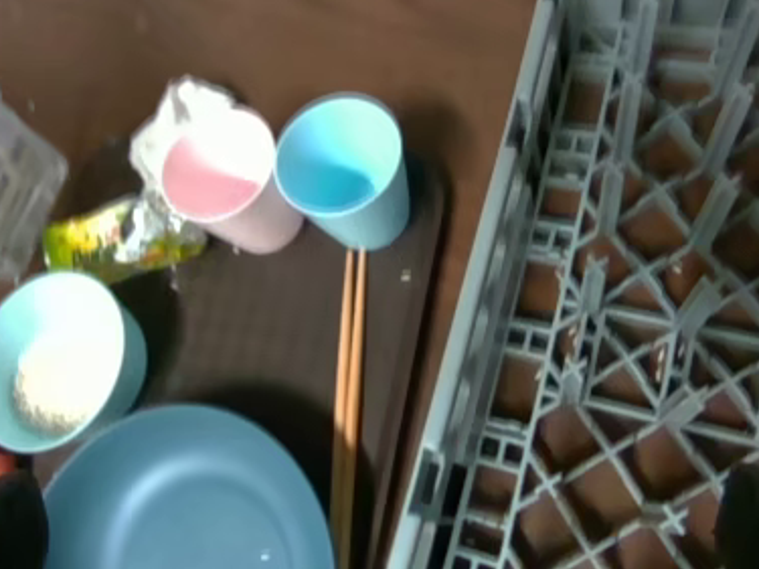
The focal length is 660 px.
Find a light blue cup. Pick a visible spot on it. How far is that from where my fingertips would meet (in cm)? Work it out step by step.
Where the fingertips would meet: at (382, 523), depth ≈ 9.5 cm
Light blue cup: at (343, 183), depth ≈ 43.5 cm
Ahead = object depth - fingertip depth = 43.5 - 9.5 = 34.0 cm
Right of the fingertips ≈ -2.7 cm
Down from the fingertips ≈ -10.0 cm
Straight-line distance = √(ahead² + right² + down²) = √(34.0² + (-2.7)² + (-10.0)²) = 35.5 cm
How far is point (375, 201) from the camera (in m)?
0.369
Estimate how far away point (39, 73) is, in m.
0.592
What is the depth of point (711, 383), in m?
0.360
